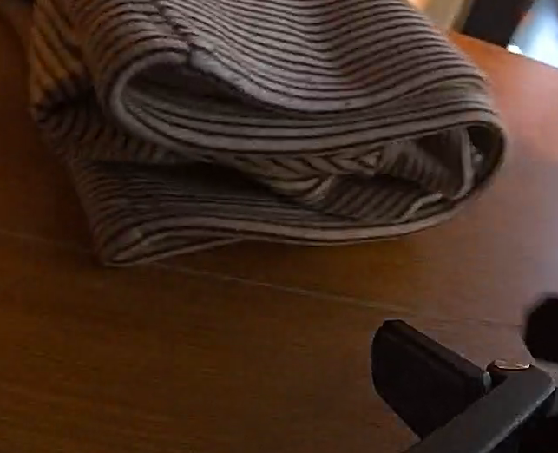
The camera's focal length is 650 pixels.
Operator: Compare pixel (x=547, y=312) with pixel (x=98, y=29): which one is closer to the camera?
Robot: pixel (x=98, y=29)
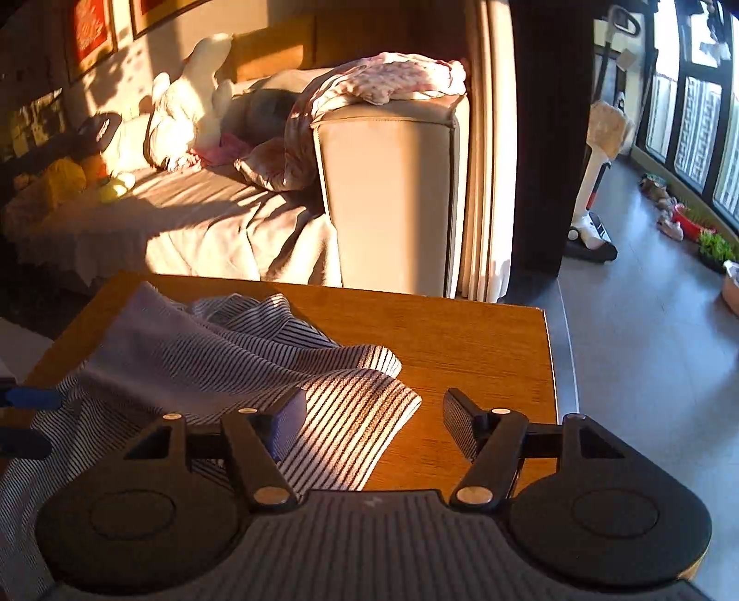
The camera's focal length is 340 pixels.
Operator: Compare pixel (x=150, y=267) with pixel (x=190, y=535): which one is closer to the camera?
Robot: pixel (x=190, y=535)
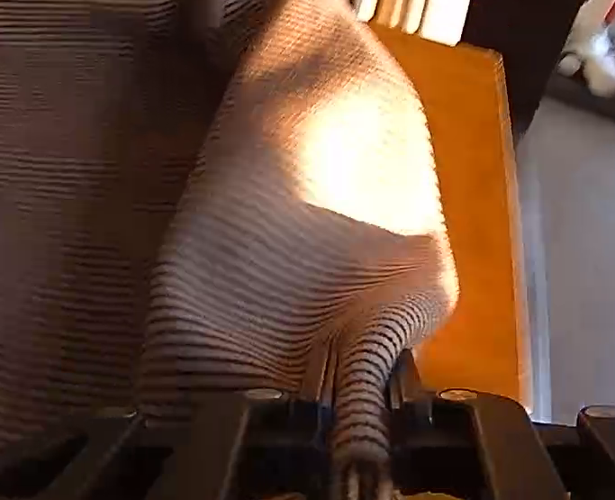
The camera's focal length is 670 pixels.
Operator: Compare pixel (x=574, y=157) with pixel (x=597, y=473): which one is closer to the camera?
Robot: pixel (x=597, y=473)
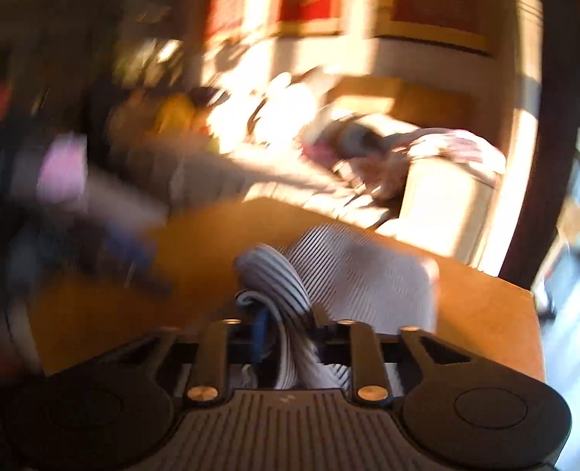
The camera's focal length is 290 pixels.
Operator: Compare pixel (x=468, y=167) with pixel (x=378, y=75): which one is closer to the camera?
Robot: pixel (x=468, y=167)
